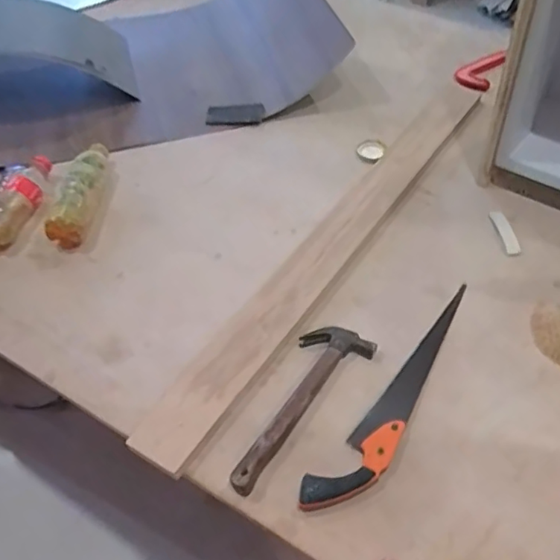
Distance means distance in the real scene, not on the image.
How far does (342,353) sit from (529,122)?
1.706 ft

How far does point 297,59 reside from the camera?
113.4 centimetres

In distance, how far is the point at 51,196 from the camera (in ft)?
3.400

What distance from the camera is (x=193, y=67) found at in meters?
1.145

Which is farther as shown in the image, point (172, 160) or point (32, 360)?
point (172, 160)

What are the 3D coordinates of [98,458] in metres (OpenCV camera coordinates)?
(-0.527, 0.526, 1.655)

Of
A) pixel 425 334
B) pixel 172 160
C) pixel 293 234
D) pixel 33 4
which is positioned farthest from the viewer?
pixel 33 4

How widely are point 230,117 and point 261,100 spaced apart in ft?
0.227

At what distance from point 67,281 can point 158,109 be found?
0.428 m

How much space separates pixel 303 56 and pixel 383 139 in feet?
0.767

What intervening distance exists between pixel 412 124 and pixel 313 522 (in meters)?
0.763

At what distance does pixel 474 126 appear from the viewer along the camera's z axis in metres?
1.059

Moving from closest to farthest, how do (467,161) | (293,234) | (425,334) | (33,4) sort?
(425,334) < (293,234) < (467,161) < (33,4)

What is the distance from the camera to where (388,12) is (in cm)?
138.5

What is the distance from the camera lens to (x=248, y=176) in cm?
106.6

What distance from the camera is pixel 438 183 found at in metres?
0.973

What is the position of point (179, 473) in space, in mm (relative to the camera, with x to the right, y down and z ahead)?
(-119, 232, 665)

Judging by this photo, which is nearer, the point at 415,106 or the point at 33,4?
the point at 415,106

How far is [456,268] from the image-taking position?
2.781 ft

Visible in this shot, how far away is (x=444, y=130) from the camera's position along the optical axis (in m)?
1.049

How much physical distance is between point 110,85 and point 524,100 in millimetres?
842

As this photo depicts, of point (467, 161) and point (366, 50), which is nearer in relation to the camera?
point (467, 161)

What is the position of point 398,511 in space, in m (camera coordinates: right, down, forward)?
(0.135, 0.265, 0.609)
